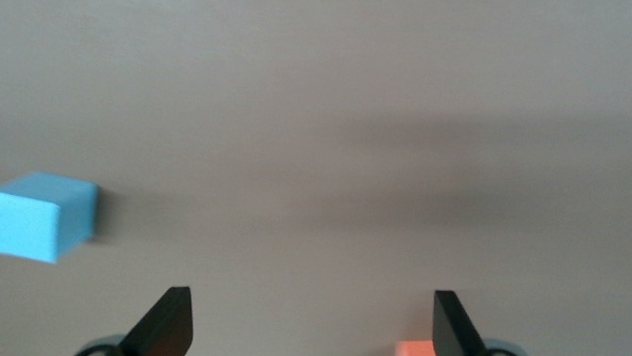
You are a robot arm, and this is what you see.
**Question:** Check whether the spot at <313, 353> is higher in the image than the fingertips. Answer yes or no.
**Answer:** No.

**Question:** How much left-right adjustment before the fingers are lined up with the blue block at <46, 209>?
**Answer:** That's 25.5 centimeters left.

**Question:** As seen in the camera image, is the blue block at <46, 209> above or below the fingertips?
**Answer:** In the camera image, the blue block at <46, 209> is above the fingertips.

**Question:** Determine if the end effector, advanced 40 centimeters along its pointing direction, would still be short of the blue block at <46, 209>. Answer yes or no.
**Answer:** No

